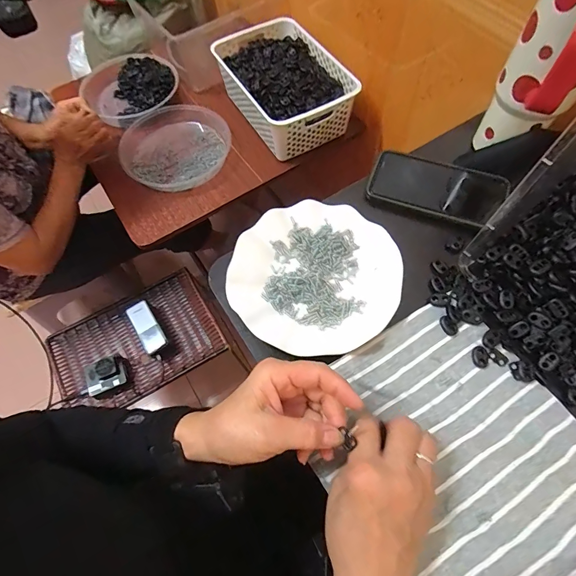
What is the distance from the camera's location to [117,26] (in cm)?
114.7

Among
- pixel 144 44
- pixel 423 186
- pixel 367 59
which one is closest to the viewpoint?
pixel 423 186

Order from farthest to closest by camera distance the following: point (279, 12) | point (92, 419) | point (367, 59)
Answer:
point (279, 12), point (367, 59), point (92, 419)

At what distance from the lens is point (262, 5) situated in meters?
0.805

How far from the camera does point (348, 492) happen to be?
0.258 meters

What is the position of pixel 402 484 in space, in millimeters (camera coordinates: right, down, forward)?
(80, 137, 248)

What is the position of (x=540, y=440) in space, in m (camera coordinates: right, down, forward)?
(0.230, 0.139, 0.323)

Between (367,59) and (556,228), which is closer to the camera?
(556,228)

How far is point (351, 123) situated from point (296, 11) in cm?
46.2

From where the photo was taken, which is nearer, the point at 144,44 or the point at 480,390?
the point at 480,390

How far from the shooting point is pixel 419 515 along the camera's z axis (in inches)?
9.79

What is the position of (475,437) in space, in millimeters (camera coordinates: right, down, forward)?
(173, 137, 325)

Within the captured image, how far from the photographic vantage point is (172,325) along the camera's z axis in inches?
33.49

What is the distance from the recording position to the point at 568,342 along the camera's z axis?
34.1 centimetres

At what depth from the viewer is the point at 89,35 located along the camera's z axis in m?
1.163

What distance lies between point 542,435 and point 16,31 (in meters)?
0.825

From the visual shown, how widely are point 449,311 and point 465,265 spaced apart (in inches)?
2.49

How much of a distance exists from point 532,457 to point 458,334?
4.89 inches

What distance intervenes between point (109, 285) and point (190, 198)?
46.0cm

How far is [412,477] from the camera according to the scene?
0.256 m

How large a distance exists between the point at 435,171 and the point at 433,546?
1.656 ft

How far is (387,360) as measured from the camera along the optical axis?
36.1 centimetres

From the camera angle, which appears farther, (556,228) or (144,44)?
(144,44)
